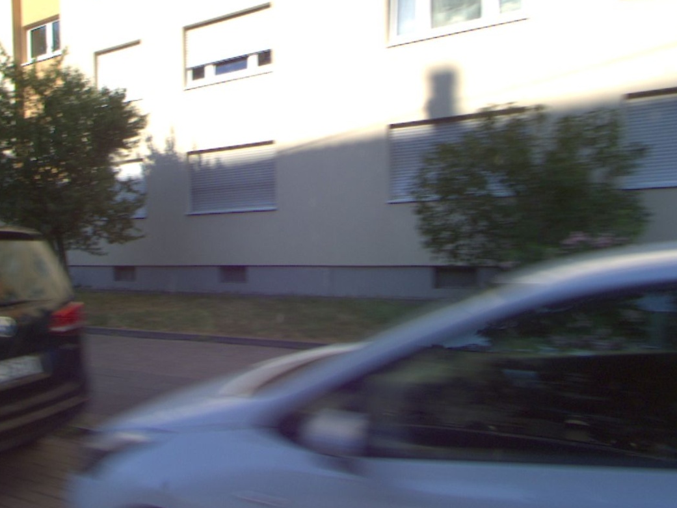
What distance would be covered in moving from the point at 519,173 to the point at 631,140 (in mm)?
2282

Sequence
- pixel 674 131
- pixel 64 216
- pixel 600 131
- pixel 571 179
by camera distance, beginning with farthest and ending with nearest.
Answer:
pixel 64 216, pixel 674 131, pixel 600 131, pixel 571 179

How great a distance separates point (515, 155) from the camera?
29.0 feet

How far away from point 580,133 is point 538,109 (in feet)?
4.09

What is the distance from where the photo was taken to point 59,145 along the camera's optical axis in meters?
10.8

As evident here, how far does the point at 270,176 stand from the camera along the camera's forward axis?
13.4 meters

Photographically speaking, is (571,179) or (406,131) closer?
(571,179)

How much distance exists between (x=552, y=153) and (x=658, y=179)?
2394mm

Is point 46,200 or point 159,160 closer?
point 46,200

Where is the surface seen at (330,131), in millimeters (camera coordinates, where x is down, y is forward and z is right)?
(-2306, 12607, -206)

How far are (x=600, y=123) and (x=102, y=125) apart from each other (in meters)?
8.31

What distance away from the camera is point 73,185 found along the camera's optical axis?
11285mm

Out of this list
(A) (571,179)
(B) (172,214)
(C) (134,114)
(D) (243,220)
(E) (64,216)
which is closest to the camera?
(A) (571,179)

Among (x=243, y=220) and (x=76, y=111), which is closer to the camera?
(x=76, y=111)

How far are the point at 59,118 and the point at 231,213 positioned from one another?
14.2 feet

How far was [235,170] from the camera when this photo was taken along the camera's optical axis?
1387 centimetres

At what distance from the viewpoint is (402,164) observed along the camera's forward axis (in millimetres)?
12051

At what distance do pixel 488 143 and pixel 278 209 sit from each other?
16.2 feet

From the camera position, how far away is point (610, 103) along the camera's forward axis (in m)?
10.3

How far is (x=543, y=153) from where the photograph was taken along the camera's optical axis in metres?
10.6

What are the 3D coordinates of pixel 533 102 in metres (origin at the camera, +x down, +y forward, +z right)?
(-2.36, 10.83, 3.10)

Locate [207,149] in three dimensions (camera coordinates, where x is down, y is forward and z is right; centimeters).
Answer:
(-226, 1422, -299)

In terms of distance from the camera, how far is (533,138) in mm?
10092
